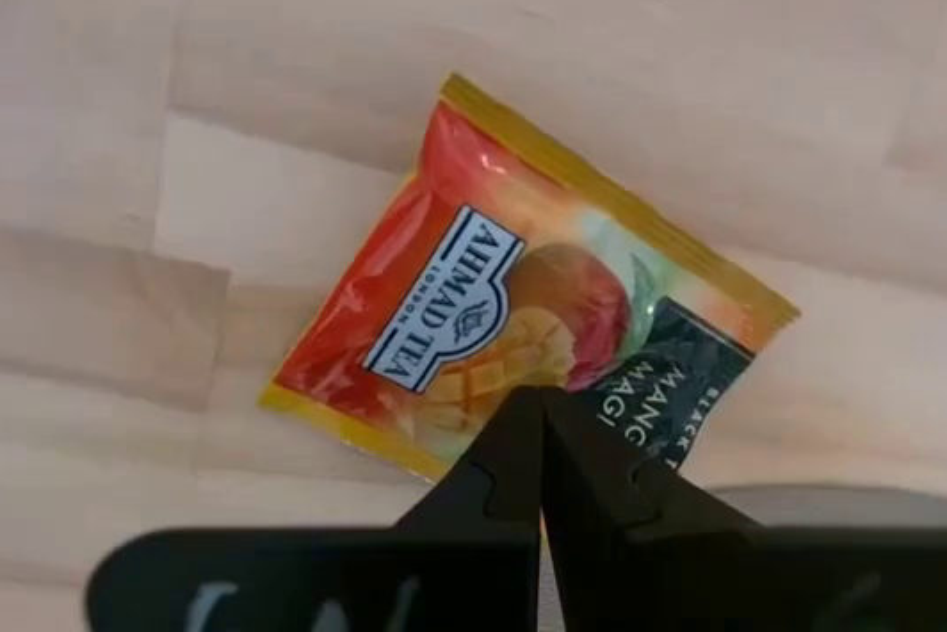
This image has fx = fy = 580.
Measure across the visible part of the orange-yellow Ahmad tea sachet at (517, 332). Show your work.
Physical size ≈ 6.8 cm
Opposite edges: (366, 243), (694, 436)
Size in the image = √((694 − 366)² + (436 − 243)²) = 381 px
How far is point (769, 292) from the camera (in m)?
0.100
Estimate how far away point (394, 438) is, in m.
0.101
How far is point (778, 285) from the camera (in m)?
0.104
